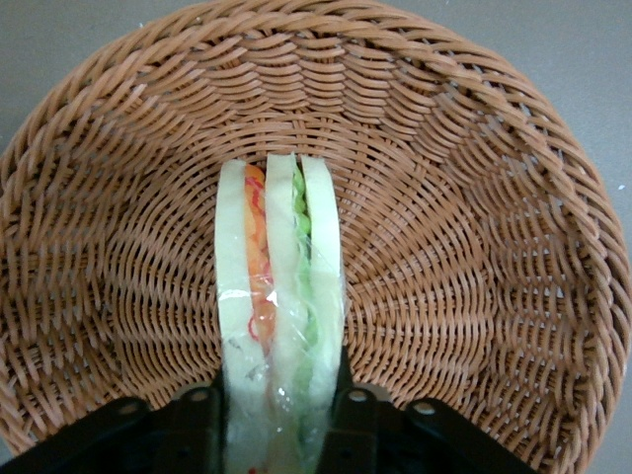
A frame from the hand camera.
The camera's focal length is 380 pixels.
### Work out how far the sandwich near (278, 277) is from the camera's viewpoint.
13.5 centimeters.

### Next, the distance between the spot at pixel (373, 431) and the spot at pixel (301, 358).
3.9 centimeters.

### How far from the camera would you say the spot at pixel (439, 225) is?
19.7 centimeters.

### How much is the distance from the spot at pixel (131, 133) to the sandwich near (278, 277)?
10.3 centimeters.

